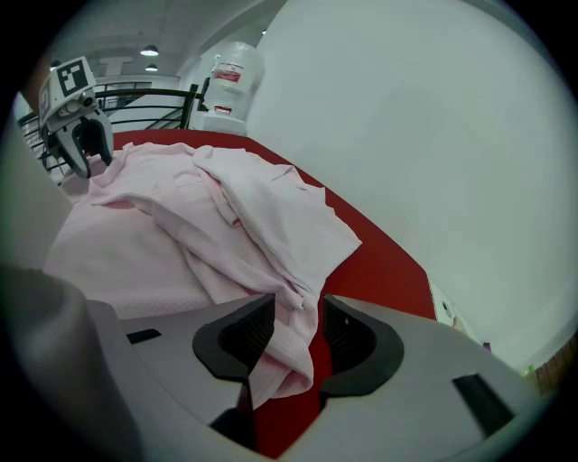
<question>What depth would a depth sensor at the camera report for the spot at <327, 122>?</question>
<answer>471 mm</answer>
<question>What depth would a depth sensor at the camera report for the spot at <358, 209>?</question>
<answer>497 mm</answer>
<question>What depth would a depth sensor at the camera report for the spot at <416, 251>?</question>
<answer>392 mm</answer>
